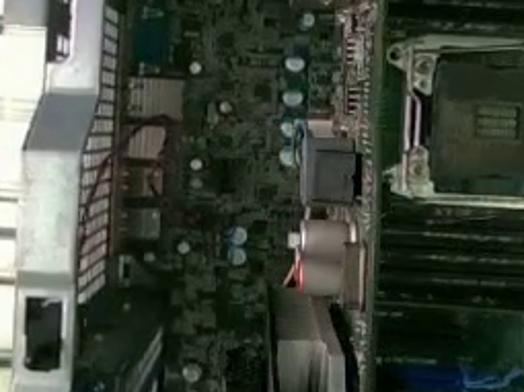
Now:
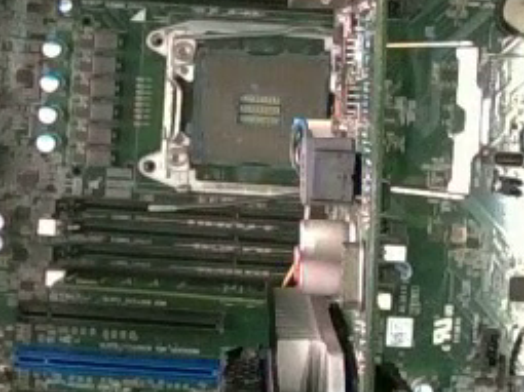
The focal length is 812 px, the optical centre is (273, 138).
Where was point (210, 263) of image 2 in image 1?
[446, 274]
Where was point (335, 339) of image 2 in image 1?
on the gripper
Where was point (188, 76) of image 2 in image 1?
[426, 90]
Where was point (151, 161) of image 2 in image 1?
[390, 173]
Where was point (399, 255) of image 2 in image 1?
out of view
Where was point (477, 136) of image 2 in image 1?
out of view
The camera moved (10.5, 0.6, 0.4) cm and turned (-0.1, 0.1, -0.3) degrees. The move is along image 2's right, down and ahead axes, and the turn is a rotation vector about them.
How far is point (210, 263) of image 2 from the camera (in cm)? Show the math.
Same point in image 1: (446, 274)
Lens distortion: small
Without the rotation = (446, 274) rotated by (0.1, -0.1, 0.3) degrees = (444, 273)
Disparity in x = 444 − 210 = 234 px
Pixels from centre = 444 − 273 = 171 px
Depth = (focal length × move right − pixels from centre × move ahead) ÷ disparity = (812 × 10.5 − 171 × 0.4) ÷ 234 = (8526 − 68.4) ÷ 234 = 8457.6 ÷ 234 = 36.1 cm
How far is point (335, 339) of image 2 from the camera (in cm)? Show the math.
Same point in image 1: it moves with the camera, so can't triangulate
Depth ≈ 13.0 cm
